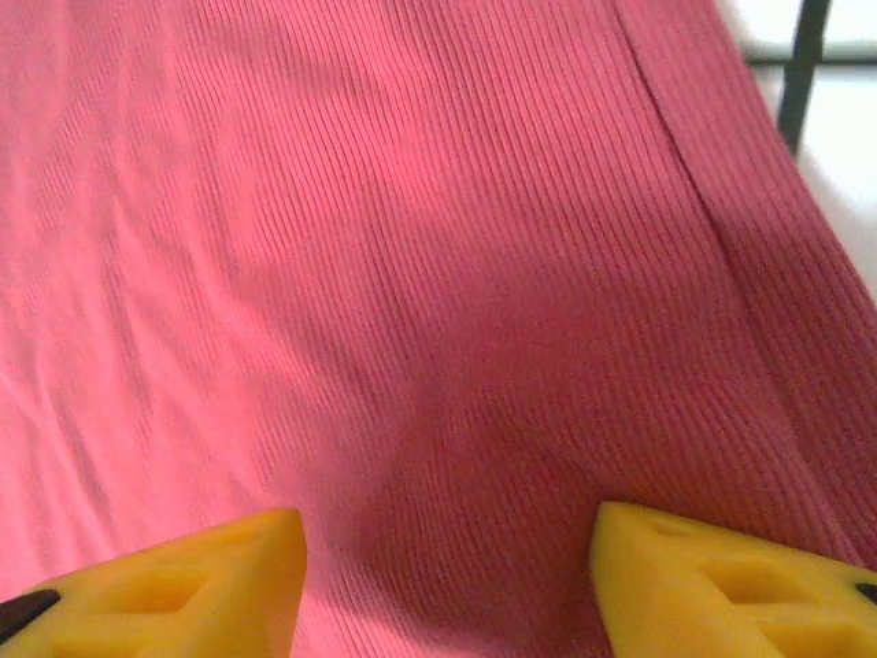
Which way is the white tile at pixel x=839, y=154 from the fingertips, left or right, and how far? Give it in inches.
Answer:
Approximately 2.3 inches right.
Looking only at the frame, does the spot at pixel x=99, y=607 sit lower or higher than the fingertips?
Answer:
In the frame, the spot at pixel x=99, y=607 appears lower than the fingertips.
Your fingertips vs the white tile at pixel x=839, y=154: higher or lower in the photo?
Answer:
In the photo, the fingertips appear lower than the white tile at pixel x=839, y=154.
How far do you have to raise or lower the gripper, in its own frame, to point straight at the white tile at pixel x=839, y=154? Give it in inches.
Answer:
You'd move 2.4 inches up.
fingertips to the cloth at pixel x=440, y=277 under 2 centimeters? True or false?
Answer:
false
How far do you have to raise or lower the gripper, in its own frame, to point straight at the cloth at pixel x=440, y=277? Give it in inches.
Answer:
It's 1.4 inches up in the gripper's frame.
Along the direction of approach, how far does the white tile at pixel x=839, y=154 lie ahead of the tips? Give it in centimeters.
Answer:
Around 1.7 centimeters forward.
